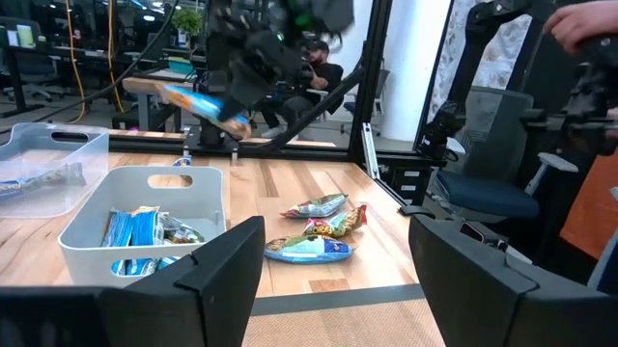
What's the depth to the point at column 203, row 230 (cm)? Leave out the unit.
42.7

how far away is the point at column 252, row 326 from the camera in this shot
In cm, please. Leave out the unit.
29.3

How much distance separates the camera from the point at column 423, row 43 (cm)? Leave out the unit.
333.8

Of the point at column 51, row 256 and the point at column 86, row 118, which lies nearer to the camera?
point at column 51, row 256

